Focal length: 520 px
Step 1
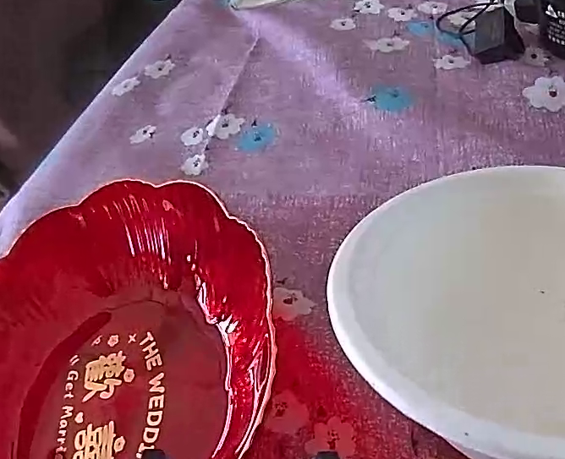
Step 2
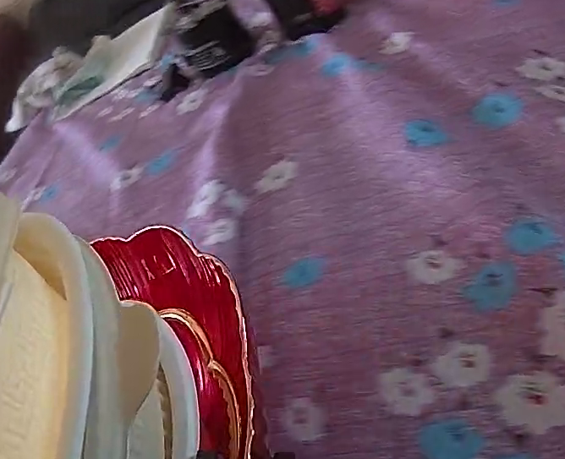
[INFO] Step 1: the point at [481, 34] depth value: 27.4 cm
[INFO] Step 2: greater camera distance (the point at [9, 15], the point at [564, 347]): The point at [9, 15]
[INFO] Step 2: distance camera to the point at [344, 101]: 30.8 cm
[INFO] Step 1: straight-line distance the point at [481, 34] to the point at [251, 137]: 15.1 cm
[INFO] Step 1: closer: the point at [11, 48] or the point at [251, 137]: The point at [251, 137]
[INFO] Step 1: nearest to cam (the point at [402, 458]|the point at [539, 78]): The point at [402, 458]
